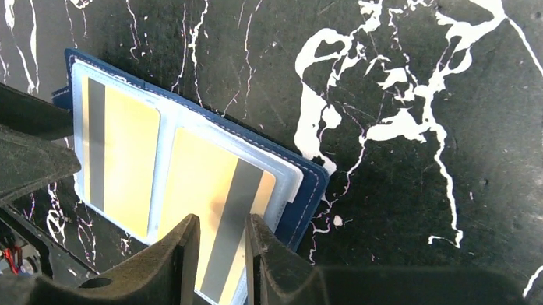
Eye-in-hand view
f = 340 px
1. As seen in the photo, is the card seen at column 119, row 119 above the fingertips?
Yes.
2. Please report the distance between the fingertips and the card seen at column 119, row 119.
Around 8.0 cm, I'd say.
